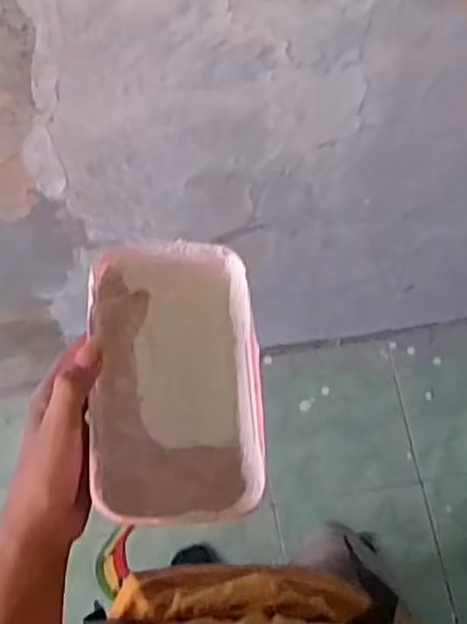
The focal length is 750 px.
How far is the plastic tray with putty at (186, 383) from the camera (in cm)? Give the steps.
Edge pixels: (169, 243), (183, 523)
Real size ≈ 19.5 cm
Apparent size = sqrt((183 - 169)^2 + (523 - 243)^2) = 280 px
Distance from the camera = focal length * real size / apparent size = 750 * 19.5 / 280 = 52.2 cm
